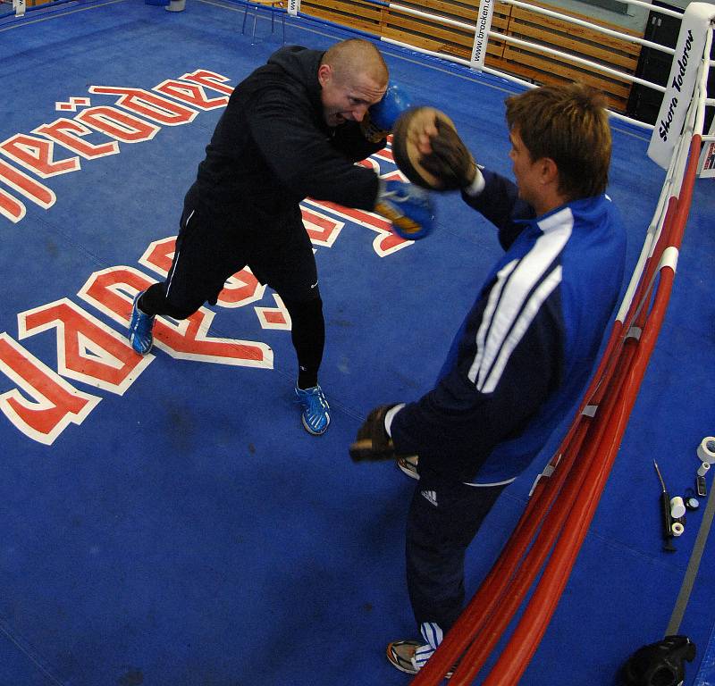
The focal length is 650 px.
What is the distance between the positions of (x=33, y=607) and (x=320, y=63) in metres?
1.94

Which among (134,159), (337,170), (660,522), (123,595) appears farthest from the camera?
(134,159)

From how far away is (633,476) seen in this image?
271 cm

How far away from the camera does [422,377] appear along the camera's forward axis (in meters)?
3.07

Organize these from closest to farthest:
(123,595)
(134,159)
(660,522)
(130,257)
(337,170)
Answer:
(337,170) < (123,595) < (660,522) < (130,257) < (134,159)

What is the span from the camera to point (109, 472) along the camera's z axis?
8.20 feet

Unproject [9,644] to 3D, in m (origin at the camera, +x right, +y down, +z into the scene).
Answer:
(-1.06, 0.92, 1.98)

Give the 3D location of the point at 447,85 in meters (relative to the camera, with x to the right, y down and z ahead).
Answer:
(0.84, -2.40, 6.02)

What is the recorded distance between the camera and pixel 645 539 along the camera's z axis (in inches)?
97.2

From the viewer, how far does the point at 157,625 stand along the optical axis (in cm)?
207

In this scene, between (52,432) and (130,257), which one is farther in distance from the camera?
(130,257)

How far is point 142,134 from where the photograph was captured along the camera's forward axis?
468 cm

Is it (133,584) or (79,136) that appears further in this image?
(79,136)

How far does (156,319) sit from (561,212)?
7.71 ft

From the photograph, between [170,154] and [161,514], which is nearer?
[161,514]

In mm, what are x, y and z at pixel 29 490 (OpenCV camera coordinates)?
(-1217, 550, 2402)

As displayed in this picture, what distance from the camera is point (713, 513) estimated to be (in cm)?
257

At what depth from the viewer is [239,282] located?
3.50 meters

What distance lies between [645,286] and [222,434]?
1.74 meters

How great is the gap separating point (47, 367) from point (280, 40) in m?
4.79

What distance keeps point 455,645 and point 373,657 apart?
927 mm

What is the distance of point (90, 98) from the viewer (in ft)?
16.5

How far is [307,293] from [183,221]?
534 mm
